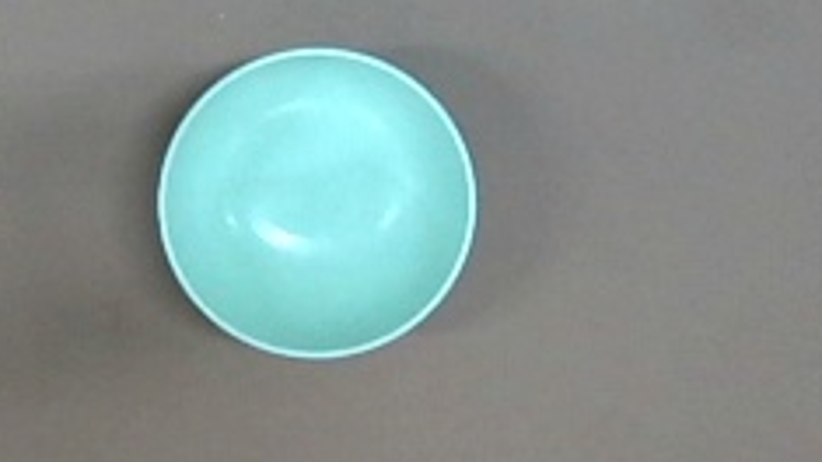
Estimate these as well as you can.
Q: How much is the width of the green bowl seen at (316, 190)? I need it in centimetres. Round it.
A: 14 cm.
